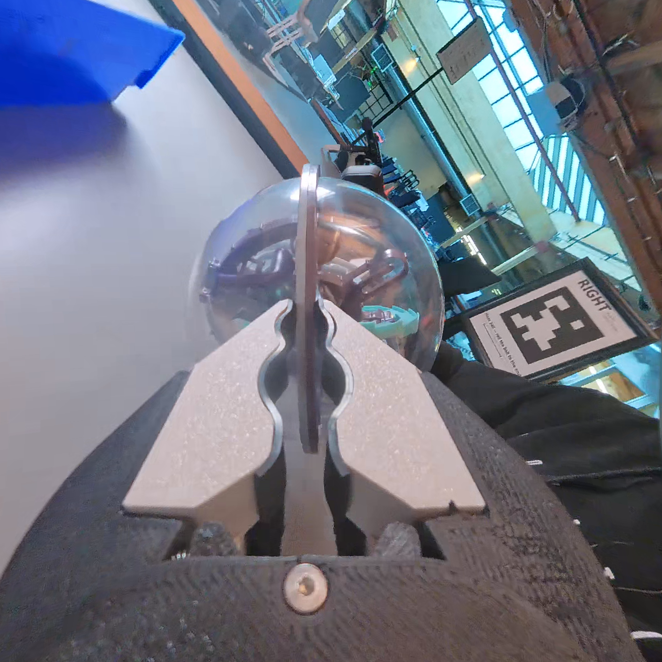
<question>Work out how far pixel column 98, row 380 is from the camera's viewpoint. Give it in m.</question>
<answer>I'd estimate 0.199 m.</answer>
<question>Estimate the camera's range to the maze ball seen at column 372, row 279. Give it in m.</question>
<answer>0.167 m.</answer>
<question>Say which is nearer to the lens: pixel column 611, row 178 or pixel column 378, row 276.</question>
<answer>That would be pixel column 378, row 276.</answer>
<question>In terms of depth, which comes first from the camera: pixel column 568, row 107 or the grey table seen at column 37, row 279?</question>
<answer>I'd say the grey table seen at column 37, row 279.</answer>
<question>Depth difference? pixel column 22, row 336 vs. pixel column 102, row 588. Give it in m.</question>
<answer>Around 0.126 m, I think.</answer>
<question>What's the camera depth reading for pixel column 473, row 279? Give it in m.</question>
<answer>Roughly 1.281 m from the viewpoint.</answer>
<question>Can you measure pixel column 22, row 336 to the grey table seen at column 37, row 279? Give it in m.</question>
<answer>I get 0.042 m.</answer>
